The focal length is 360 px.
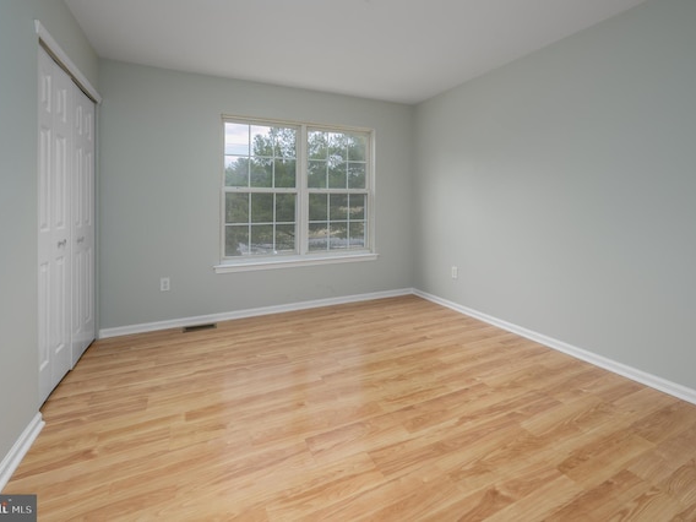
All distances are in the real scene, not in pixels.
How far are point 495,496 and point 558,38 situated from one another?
3.30m

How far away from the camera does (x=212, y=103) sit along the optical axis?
369 centimetres

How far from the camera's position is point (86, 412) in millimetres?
2104

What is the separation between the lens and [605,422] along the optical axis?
81.0 inches

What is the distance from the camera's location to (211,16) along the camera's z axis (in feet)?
8.49

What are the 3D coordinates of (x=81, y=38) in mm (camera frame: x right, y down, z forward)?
(-2023, -1685, 2736)

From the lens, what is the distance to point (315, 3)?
2438 mm

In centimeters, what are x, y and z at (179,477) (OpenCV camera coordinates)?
(-75, 96, 160)

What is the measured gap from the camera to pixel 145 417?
2067 millimetres

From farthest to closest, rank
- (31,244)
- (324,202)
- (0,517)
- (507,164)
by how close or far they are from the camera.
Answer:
1. (324,202)
2. (507,164)
3. (31,244)
4. (0,517)

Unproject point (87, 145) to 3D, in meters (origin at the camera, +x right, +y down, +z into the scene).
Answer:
(-2.15, -0.96, 2.98)

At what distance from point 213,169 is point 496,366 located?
3.22m

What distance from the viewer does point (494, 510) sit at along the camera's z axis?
1434 millimetres

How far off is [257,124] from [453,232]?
8.33ft

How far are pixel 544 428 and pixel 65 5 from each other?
3.98 metres

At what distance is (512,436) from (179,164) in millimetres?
3571

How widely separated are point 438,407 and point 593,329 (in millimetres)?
1550

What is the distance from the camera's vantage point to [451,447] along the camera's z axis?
182cm

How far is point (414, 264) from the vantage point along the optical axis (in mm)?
4967

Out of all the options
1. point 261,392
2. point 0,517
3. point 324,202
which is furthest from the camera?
point 324,202

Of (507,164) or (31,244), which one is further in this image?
(507,164)

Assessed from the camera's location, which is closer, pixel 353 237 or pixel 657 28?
pixel 657 28
